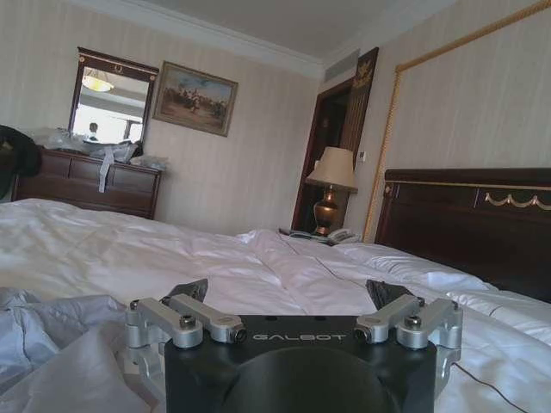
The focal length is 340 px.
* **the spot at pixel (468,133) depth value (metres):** 1.833
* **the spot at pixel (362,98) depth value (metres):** 2.974
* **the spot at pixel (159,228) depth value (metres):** 1.629
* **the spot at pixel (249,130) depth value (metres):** 3.860
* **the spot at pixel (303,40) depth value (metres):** 3.595
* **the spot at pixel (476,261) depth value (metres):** 1.609
